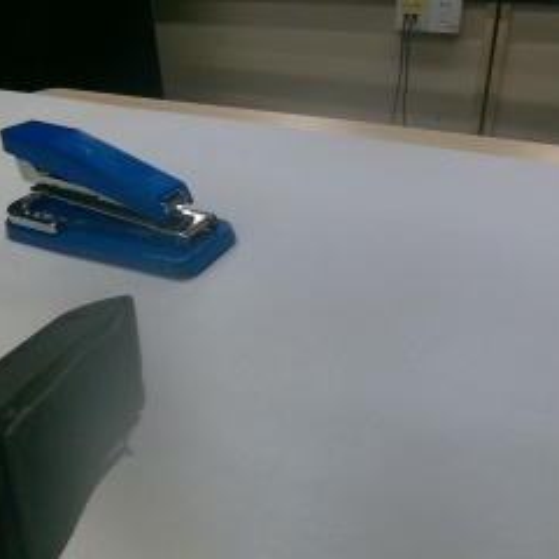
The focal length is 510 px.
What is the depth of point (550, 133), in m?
1.41
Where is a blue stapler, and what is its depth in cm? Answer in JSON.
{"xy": [105, 210], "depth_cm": 26.8}
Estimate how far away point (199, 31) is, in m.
1.53
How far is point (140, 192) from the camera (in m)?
0.25
